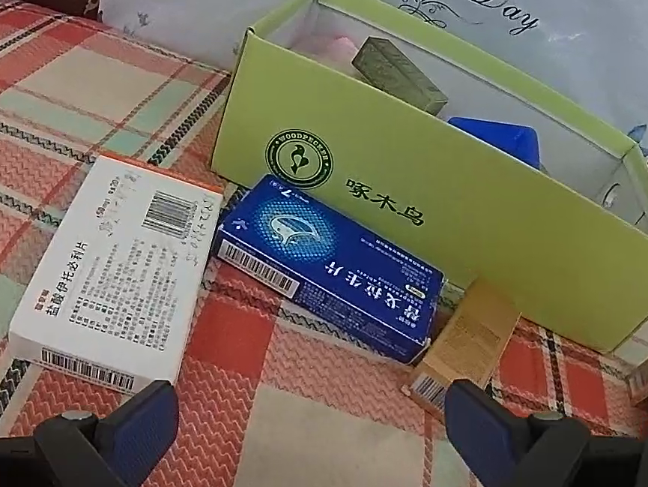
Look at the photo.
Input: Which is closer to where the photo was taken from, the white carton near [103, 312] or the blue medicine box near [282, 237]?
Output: The white carton
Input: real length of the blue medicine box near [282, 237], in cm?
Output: About 11.0 centimeters
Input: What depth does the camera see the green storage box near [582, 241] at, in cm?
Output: About 27.5 centimeters
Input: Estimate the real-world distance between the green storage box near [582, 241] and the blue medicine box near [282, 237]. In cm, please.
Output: About 16.0 centimeters
